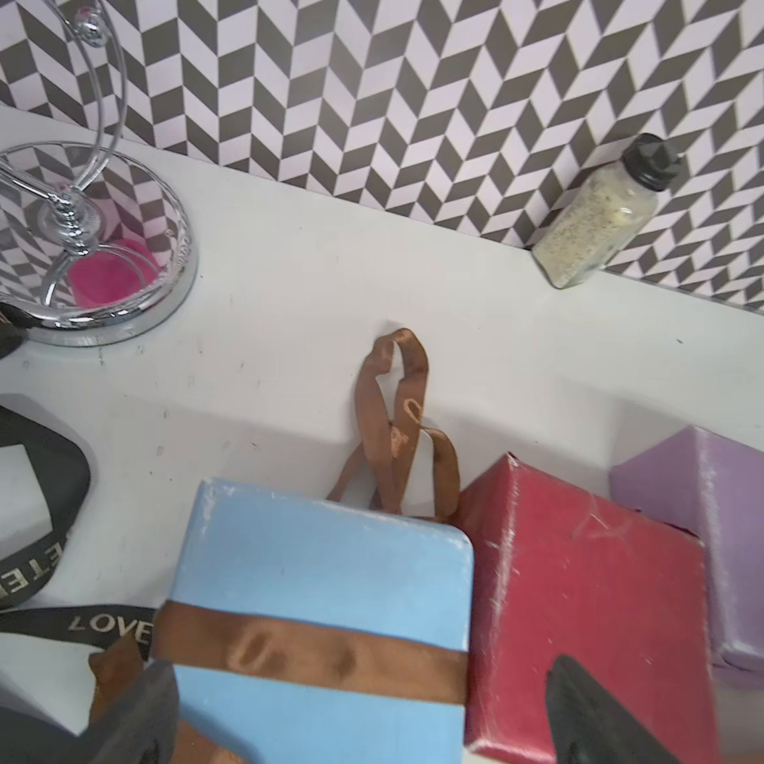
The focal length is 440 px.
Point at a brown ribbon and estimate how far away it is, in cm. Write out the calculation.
Pixel: (265, 647)
Edges: (154, 629), (466, 679)
Size in pixels = √((466 - 154)² + (679 - 629)²) = 316 px
Physical size ≈ 13.8 cm
Depth = focal length · physical size / size in pixels = 440 · 13.8 / 316 = 19.2 cm
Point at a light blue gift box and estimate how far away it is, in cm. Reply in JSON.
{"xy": [278, 554], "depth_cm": 19.6}
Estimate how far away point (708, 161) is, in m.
0.384
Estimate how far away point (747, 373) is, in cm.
46.9
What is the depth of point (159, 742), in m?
0.082
